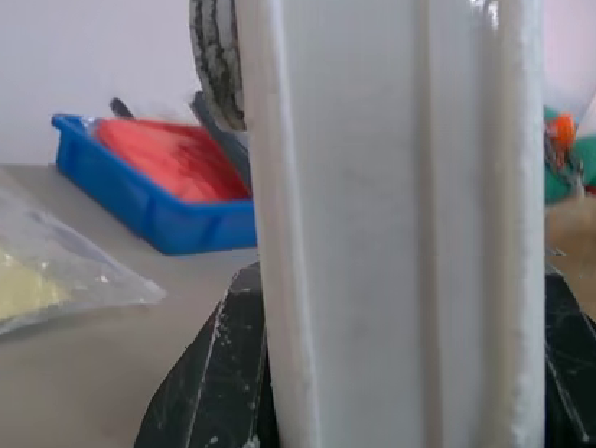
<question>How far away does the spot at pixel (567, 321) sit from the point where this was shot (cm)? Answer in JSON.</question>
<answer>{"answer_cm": 6.8}</answer>
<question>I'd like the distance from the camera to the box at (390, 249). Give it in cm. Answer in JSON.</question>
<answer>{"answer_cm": 5.8}</answer>
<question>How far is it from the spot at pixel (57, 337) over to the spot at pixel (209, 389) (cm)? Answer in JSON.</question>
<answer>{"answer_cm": 38.9}</answer>
